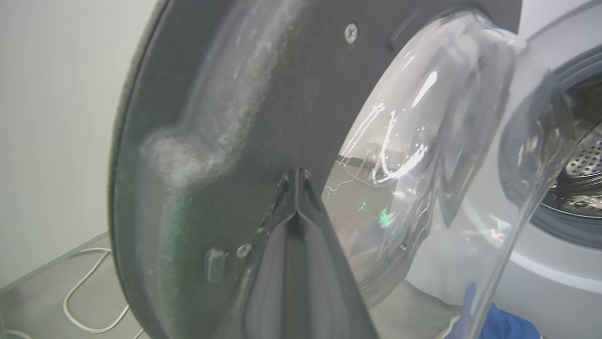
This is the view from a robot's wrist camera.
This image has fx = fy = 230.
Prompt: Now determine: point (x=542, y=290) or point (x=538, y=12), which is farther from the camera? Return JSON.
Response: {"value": "point (x=542, y=290)"}

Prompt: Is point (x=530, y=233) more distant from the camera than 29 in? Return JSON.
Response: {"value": false}

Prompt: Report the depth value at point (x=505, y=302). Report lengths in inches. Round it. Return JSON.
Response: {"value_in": 18}

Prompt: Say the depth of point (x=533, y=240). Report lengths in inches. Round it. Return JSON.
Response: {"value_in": 16}

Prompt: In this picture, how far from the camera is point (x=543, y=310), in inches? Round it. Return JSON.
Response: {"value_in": 17}

